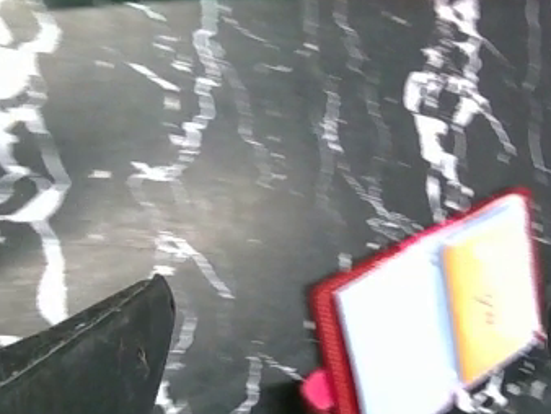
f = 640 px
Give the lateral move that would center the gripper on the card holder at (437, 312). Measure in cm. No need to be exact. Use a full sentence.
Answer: For the fingers to line up with the card holder at (437, 312), the hand should shift 4 cm to the right.
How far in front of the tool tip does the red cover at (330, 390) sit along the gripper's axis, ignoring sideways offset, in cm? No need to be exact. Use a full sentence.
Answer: The along-axis distance from the fingertips to the red cover at (330, 390) works out to 5 cm.
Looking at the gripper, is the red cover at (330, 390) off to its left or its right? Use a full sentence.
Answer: Relative to my fingers, the red cover at (330, 390) is on my left.
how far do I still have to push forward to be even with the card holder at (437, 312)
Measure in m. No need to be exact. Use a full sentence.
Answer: Depth-wise, along the approach, the card holder at (437, 312) lies in front of the fingers by 0.10 m.
